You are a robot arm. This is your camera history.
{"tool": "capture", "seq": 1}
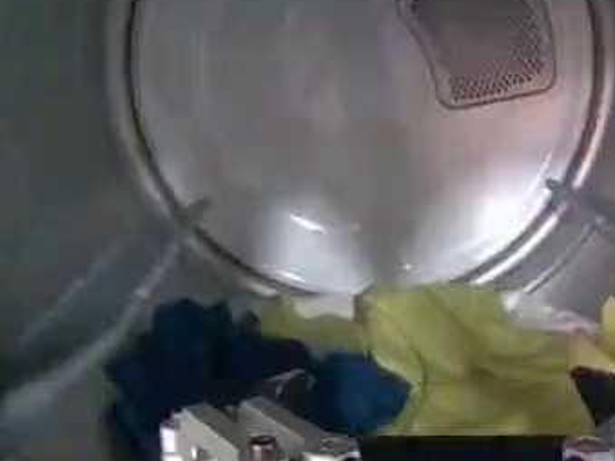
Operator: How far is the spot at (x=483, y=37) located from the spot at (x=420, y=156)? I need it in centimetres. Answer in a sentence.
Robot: I get 16.5 centimetres.
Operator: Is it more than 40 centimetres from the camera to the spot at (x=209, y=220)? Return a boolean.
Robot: True
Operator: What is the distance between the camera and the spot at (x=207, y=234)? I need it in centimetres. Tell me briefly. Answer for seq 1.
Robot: Roughly 74.7 centimetres.
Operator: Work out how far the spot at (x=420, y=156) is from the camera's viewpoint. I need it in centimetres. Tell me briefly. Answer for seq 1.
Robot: Roughly 74.3 centimetres from the viewpoint.
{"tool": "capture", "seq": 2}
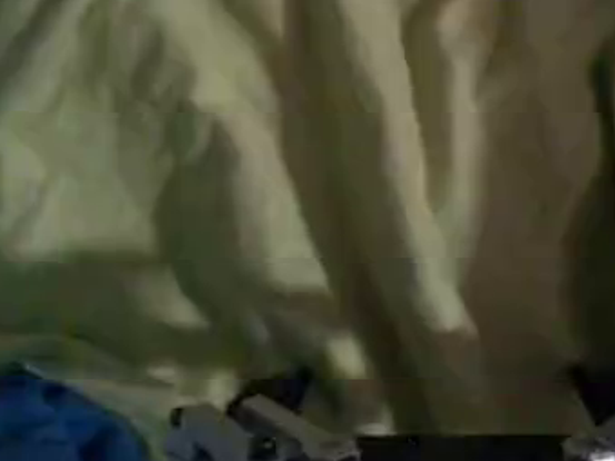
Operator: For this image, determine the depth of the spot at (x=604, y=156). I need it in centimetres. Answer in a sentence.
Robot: The spot at (x=604, y=156) sits about 20.7 centimetres away.
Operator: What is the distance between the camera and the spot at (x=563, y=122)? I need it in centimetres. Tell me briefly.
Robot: Looks like 21.1 centimetres.
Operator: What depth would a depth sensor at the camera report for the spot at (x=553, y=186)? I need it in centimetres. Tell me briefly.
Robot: Approximately 21.1 centimetres.
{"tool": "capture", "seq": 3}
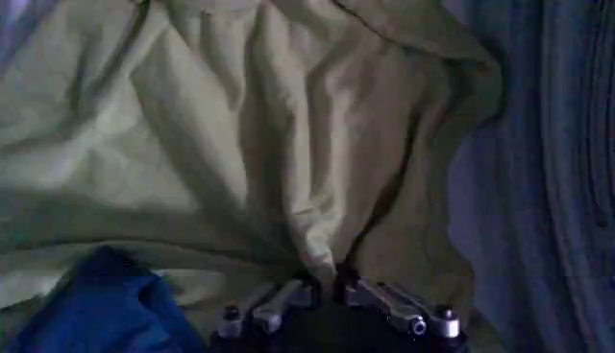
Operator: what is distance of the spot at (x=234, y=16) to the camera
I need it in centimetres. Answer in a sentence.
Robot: It's 16.9 centimetres away.
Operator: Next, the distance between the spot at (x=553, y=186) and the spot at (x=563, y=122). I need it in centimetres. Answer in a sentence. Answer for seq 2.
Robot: The distance is about 2.4 centimetres.
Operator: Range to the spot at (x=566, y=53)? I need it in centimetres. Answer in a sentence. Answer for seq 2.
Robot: It's about 21.1 centimetres away.
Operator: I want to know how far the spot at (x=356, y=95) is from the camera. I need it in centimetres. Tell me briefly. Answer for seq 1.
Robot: Roughly 73.1 centimetres.
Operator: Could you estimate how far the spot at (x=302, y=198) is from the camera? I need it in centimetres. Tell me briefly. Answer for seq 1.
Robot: 77.3 centimetres.
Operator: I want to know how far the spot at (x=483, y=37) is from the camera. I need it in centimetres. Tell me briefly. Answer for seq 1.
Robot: About 68.7 centimetres from the camera.
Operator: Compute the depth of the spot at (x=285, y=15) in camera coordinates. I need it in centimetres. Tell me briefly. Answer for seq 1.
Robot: Roughly 70.5 centimetres.
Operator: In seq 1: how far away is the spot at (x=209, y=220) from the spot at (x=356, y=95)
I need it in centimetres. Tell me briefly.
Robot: Estimated: 23.3 centimetres.
